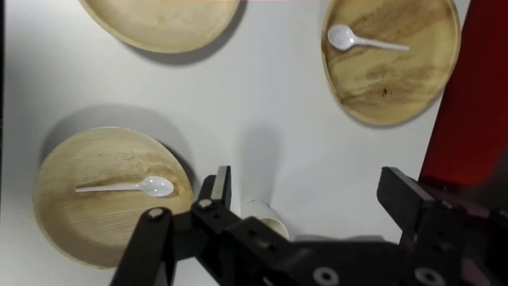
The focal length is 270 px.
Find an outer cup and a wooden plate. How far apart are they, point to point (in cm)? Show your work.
Outer cup: pixel (256, 209), depth ≈ 47.6 cm
Wooden plate: pixel (110, 155), depth ≈ 45.8 cm
Gap across the image ≈ 26.5 cm
Depth gap = 47.6 - 45.8 = 1.8 cm
Straight-line distance = √(gap across the image² + depth gap²) = √(26.5² + 1.8²) = 26.6 cm
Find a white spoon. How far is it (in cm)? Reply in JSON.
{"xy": [343, 38], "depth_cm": 46.0}
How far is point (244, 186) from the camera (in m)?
0.503
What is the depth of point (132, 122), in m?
0.457
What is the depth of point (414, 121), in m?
0.523
